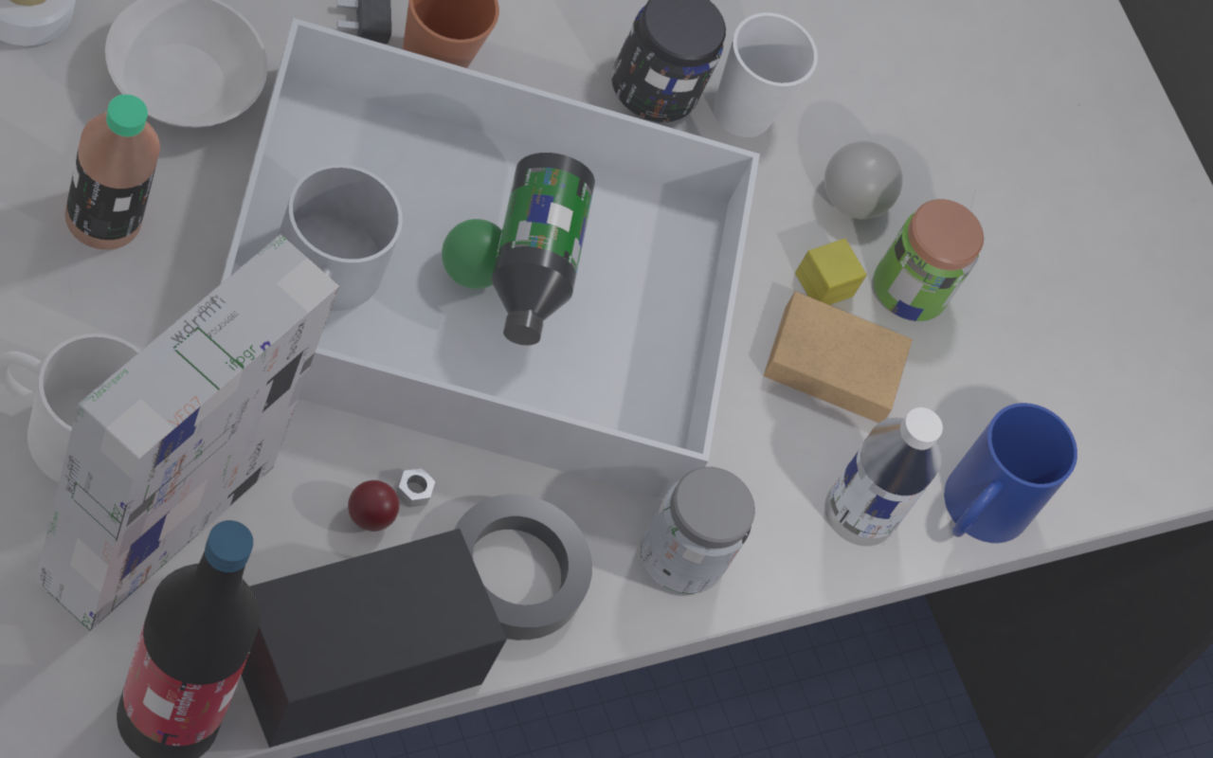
does the camera sit more than 1.2 m from the jar at pixel (697, 530)
[A] Yes
[B] No
Answer: A
Work out how far the block at pixel (831, 272) is from the camera's viewpoint.
[A] 5.20 m
[B] 2.64 m
Answer: B
Is distance camera to the bottle at pixel (541, 242) smaller than 1.3 m?
[A] No
[B] Yes
Answer: A
